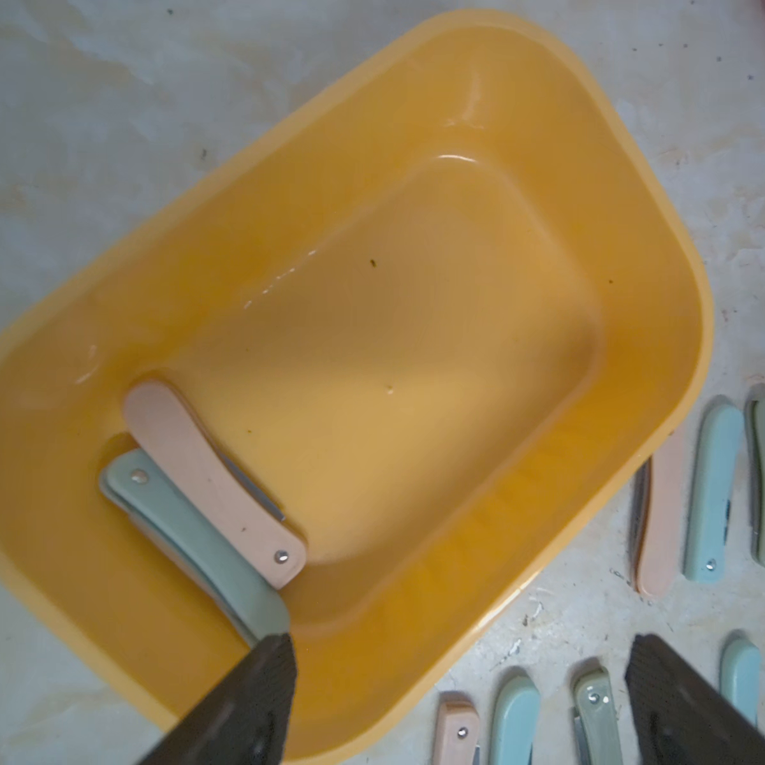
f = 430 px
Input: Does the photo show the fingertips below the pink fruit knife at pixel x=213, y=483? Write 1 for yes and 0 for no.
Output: 1
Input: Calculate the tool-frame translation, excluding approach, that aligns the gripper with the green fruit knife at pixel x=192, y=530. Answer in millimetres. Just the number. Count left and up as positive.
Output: (103, -37)
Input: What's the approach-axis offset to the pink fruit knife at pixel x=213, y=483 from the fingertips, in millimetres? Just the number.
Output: 83
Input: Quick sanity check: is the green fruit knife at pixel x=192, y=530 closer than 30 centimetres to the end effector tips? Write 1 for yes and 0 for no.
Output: 1
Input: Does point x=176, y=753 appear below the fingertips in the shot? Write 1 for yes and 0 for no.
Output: 1
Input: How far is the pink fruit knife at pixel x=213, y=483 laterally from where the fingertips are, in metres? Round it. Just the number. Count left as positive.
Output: 0.10
